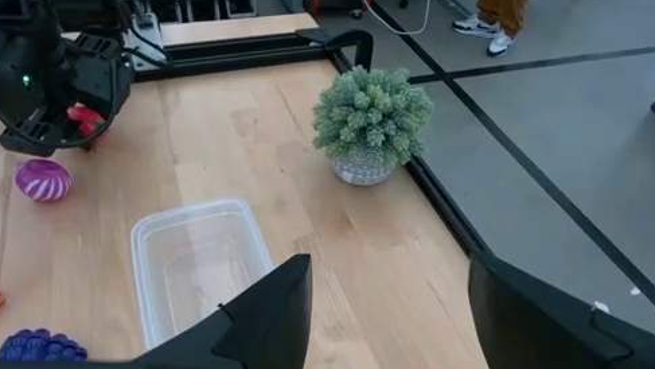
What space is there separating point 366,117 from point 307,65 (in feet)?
1.085

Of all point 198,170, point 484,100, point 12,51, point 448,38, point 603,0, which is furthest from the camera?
point 603,0

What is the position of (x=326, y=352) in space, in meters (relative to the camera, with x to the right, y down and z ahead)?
(-0.001, 0.163, 0.420)

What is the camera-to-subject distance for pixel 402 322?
1.465ft

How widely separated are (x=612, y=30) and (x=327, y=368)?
3574 millimetres

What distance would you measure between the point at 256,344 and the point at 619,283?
71.87 inches

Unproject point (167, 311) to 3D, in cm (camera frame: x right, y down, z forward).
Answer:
(-16.0, 12.8, 44.2)

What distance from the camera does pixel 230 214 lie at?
1.583 ft

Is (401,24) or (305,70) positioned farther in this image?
(401,24)

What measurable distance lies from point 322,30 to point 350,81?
14.52 inches

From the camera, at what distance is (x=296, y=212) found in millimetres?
544

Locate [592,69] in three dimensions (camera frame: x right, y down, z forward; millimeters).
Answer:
(1645, -714, 2632)

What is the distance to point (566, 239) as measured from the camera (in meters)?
1.642

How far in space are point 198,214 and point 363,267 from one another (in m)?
0.191

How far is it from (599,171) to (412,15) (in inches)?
63.78

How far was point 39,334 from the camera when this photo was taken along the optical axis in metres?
0.377

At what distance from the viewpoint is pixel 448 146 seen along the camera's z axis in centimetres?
198.9

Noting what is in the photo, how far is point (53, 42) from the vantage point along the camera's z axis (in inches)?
17.92

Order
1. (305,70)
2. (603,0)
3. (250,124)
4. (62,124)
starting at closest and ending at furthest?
(62,124) < (250,124) < (305,70) < (603,0)

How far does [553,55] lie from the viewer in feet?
8.860

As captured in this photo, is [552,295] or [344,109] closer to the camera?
[552,295]

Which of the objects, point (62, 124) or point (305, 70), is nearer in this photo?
point (62, 124)

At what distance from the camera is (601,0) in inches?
134.53
